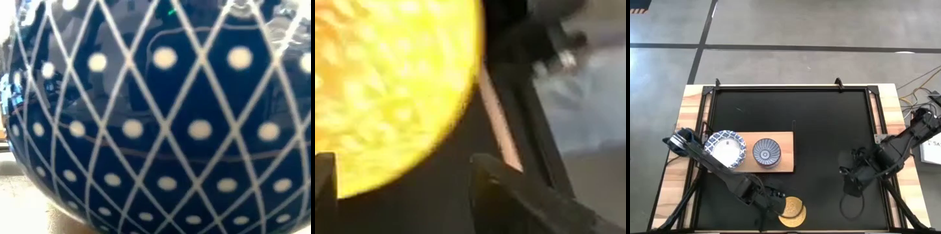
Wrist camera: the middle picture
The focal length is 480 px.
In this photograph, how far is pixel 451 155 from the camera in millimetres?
232

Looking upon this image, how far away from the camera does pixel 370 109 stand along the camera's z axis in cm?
20.1

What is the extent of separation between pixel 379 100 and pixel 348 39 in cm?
3.1

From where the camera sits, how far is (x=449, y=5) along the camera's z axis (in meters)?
0.184

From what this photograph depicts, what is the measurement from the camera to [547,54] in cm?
21.2

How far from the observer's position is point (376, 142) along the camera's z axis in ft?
0.606

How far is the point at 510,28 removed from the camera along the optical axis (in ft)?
0.668

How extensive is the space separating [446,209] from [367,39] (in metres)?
0.086

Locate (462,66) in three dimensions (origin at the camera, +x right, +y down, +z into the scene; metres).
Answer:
(-0.003, -0.018, 0.175)

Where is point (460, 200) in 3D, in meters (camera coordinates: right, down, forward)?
(-0.006, 0.039, 0.232)

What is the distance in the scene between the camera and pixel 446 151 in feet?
0.759

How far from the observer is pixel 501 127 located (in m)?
0.243

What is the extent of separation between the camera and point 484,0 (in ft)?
0.690

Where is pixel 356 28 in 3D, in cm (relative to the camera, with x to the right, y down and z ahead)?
(-5.0, -3.9, 20.7)
